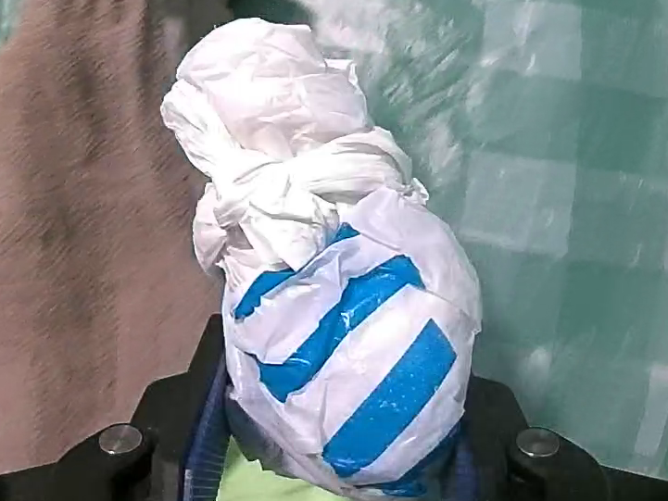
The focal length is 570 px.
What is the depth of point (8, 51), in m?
0.157
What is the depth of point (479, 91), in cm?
18.4
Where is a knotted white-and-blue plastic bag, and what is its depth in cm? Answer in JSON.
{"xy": [350, 293], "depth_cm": 8.6}
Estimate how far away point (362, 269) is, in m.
0.087
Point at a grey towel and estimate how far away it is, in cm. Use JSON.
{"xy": [87, 296], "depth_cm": 15.4}
